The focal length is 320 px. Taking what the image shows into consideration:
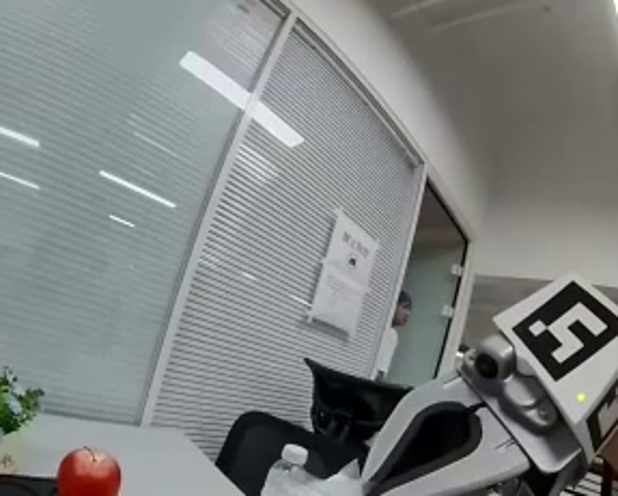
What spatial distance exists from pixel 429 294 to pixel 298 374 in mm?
1606

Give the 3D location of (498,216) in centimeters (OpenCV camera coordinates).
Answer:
(157.4, -32.0, 263.9)

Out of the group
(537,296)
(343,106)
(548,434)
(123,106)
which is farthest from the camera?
(343,106)

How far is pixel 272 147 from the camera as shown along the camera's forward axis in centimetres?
121.7

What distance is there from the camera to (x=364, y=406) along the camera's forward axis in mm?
853

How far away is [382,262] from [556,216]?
5.874 feet

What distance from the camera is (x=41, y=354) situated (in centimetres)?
64.6

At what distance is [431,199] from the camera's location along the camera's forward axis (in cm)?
217.2

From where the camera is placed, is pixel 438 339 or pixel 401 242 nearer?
pixel 401 242

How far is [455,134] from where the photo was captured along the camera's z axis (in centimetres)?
230.7

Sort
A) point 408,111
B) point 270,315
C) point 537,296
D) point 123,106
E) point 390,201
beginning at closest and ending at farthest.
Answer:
1. point 537,296
2. point 123,106
3. point 270,315
4. point 390,201
5. point 408,111

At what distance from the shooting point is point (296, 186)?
1.283 metres

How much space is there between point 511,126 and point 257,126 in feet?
8.760

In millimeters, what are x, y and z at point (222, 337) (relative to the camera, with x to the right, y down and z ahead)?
(-285, 289, 1020)

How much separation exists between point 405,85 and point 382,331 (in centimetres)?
139.9

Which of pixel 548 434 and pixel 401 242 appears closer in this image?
pixel 548 434

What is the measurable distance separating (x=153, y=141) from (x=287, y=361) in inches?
35.23

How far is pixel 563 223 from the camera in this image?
7.617 ft

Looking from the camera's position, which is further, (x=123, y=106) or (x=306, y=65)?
(x=306, y=65)

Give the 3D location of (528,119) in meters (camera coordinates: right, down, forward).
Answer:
(1.836, -1.165, 2.583)

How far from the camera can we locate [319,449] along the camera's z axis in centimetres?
75.4

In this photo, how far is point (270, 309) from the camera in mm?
1160

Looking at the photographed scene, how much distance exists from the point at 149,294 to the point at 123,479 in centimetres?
53.0
